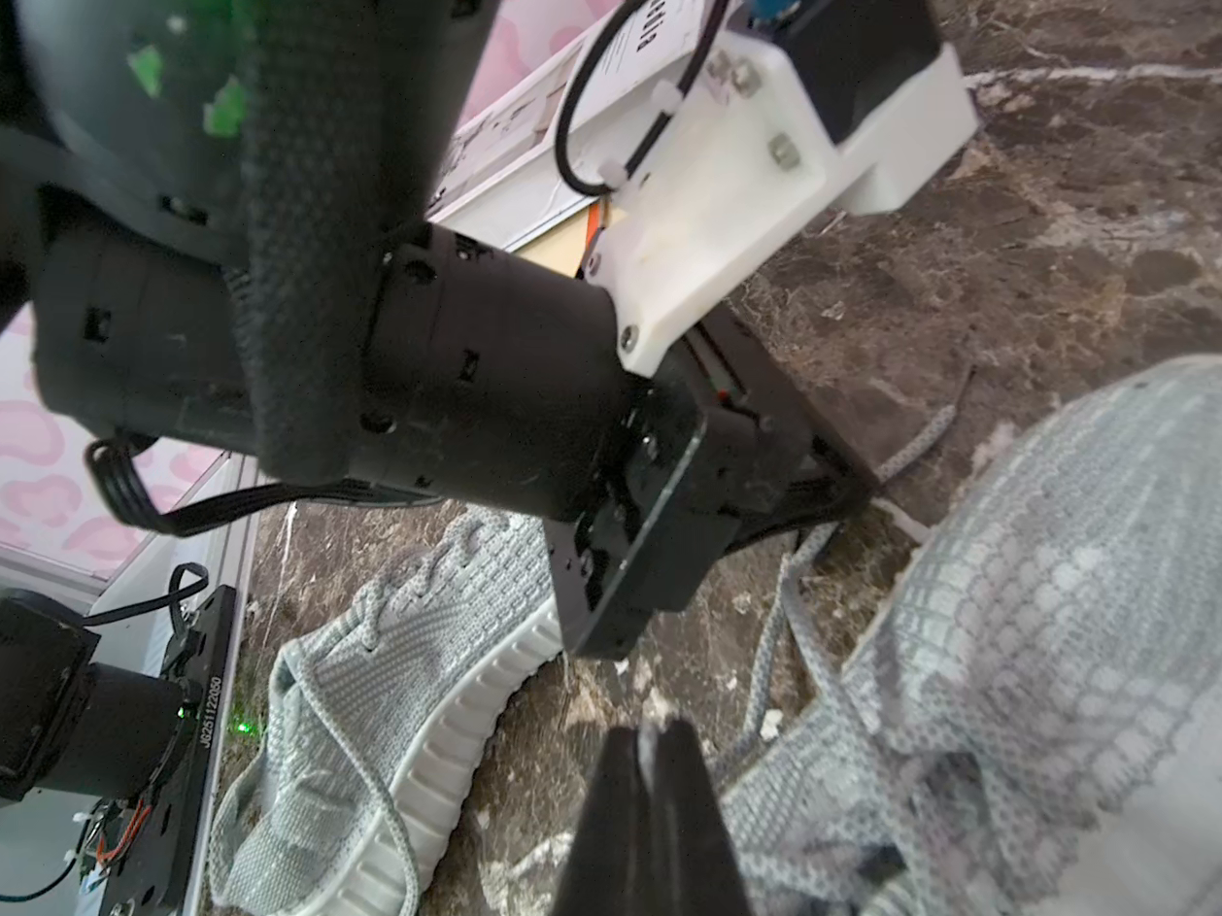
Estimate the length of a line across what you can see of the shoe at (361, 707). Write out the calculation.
Real size: about 8.4 cm
Opposite edges: (275, 661), (474, 769)
Size in the image = sqrt((474 - 275)^2 + (769 - 661)^2) = 226 px
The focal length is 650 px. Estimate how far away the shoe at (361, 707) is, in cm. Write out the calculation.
Distance = focal length * real size / size in the image = 650 * 8.4 / 226 = 24.2 cm
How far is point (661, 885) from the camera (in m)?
0.069
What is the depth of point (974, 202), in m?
0.248
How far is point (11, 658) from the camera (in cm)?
33.9
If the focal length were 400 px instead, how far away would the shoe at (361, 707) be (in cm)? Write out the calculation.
Distance = focal length * real size / size in the image = 400 * 8.4 / 226 = 14.9 cm
